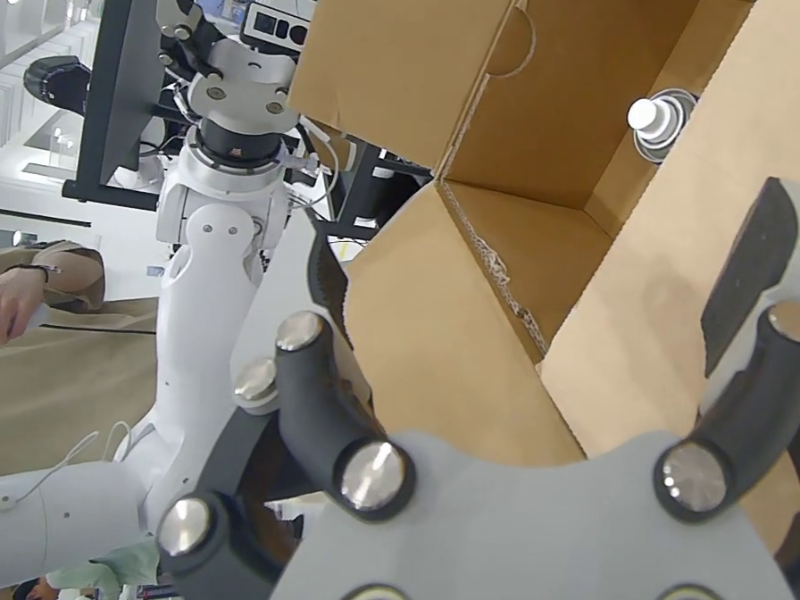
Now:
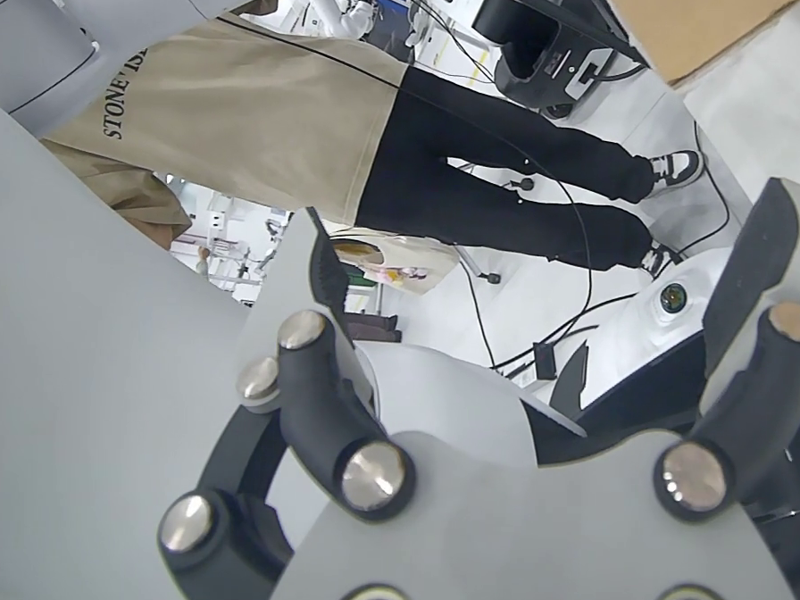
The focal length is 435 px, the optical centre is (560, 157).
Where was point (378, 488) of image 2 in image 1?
on the gripper
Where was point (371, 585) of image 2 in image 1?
on the gripper
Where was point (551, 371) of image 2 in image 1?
hidden
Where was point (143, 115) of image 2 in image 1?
out of view
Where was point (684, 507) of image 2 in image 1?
on the gripper
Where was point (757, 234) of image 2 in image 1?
on the gripper
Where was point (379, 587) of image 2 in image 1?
on the gripper
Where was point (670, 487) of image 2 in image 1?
on the gripper
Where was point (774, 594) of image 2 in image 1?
on the gripper
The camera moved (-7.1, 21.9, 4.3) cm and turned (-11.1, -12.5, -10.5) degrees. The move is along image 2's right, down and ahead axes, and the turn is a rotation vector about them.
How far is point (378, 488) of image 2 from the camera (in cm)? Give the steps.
In image 1: it moves with the camera, so can't triangulate
Estimated depth ~ 5.2 cm
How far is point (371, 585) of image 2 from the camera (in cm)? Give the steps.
In image 1: it moves with the camera, so can't triangulate
Estimated depth ~ 4.5 cm
